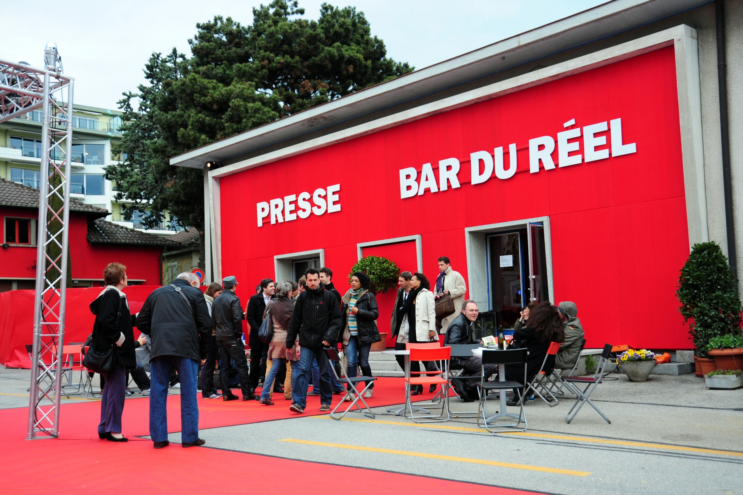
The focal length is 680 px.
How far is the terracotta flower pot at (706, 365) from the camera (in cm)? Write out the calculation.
Edges: (695, 367), (716, 367)
Real span ≈ 31.2 cm
Span in the image = 716 − 695 = 21 px
Distance = focal length × real span / span in the image = 680 × 31.2 / 21 = 1010.3 cm
